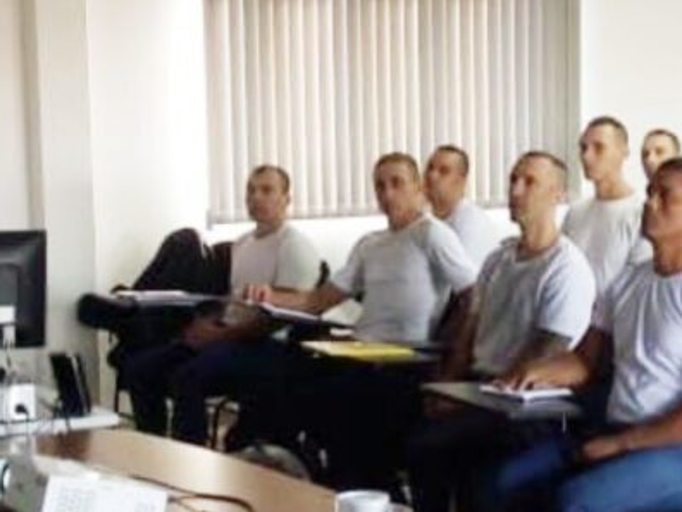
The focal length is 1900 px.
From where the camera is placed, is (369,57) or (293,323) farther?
(369,57)

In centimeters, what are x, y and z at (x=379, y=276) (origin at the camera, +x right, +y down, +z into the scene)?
(15, 8, 710)

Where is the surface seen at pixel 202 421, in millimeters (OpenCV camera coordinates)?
(-538, 644, 7394)

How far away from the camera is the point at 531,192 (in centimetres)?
591

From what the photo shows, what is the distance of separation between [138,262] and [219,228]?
16.9 inches

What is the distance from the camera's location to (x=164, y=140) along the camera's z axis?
8.92 meters

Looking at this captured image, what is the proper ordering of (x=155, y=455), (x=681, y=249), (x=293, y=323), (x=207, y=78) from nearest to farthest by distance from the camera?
(x=155, y=455), (x=681, y=249), (x=293, y=323), (x=207, y=78)

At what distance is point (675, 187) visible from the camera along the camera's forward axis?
4897 millimetres

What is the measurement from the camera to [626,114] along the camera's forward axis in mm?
9774

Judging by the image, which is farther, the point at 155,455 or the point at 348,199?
the point at 348,199

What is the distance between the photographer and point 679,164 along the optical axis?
4964mm

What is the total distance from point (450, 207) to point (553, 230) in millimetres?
1751

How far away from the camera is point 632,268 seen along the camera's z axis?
510 centimetres

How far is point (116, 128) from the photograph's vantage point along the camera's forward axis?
880 cm

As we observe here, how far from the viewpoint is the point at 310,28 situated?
912cm

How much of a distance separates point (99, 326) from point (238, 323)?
3.48 ft

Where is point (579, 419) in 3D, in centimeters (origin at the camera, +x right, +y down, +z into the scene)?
(65, 45, 514)

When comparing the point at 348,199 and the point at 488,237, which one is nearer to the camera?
the point at 488,237

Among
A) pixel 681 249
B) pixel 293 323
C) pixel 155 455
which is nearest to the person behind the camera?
pixel 155 455

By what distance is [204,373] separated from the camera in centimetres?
733

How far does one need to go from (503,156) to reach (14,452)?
644 cm

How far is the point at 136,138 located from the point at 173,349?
1.46 metres

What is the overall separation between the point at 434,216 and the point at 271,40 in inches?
70.1
